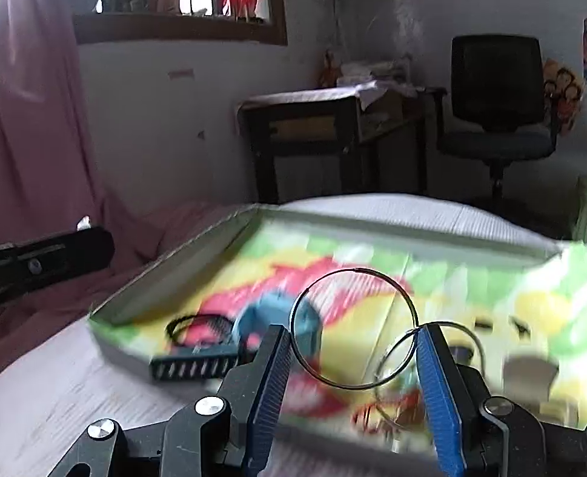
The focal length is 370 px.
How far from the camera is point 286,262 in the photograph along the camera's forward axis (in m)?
0.369

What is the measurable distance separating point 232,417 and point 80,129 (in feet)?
2.253

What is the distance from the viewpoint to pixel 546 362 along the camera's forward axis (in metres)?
0.155

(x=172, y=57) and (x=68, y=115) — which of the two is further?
(x=172, y=57)

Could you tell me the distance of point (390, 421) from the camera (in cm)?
17.6

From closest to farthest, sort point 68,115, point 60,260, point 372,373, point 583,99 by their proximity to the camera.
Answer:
point 60,260, point 372,373, point 68,115, point 583,99

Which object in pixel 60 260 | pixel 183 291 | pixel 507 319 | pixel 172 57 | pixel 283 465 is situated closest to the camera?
pixel 60 260

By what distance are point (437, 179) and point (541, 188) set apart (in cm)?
61.3

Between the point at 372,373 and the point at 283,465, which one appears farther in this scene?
the point at 372,373

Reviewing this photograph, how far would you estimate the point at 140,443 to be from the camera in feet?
0.229

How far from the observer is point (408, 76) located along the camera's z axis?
5.736 feet

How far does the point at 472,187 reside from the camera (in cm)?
190.5

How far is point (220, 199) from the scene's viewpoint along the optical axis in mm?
1098

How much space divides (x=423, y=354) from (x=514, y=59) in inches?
71.69

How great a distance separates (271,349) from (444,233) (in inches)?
11.63

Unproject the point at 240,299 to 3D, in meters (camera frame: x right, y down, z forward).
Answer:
(-0.047, 0.052, 0.316)

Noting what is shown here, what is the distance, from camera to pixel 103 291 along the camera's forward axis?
63.2 cm

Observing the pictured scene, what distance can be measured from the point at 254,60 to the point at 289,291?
1.091 m

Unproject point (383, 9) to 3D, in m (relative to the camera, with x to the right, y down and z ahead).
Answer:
(0.461, -1.302, 1.775)

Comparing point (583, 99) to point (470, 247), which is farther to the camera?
point (583, 99)

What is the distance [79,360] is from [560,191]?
7.144 ft

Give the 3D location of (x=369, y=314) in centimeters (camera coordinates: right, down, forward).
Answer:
(5.9, 6.0, 28.6)

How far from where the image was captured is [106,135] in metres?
0.749
